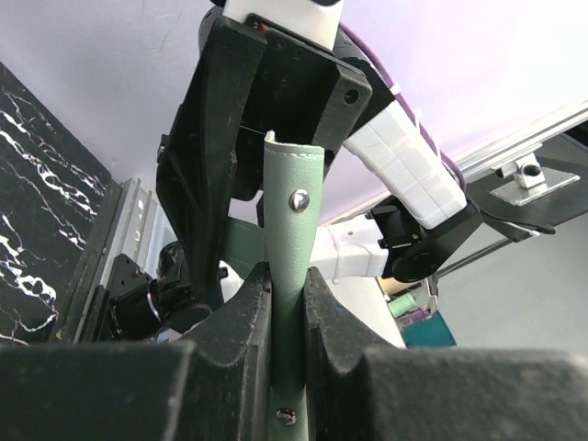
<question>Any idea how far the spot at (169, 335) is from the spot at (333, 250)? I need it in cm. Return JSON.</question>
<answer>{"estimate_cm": 22.3}</answer>
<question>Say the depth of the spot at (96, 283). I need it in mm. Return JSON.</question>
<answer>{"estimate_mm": 479}</answer>
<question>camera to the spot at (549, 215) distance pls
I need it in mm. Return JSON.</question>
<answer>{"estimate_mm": 653}</answer>
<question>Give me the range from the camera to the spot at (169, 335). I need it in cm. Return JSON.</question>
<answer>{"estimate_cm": 47.7}</answer>
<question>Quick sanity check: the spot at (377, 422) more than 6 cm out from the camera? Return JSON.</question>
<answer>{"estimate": false}</answer>
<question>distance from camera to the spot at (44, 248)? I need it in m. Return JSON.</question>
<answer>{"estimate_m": 0.427}</answer>
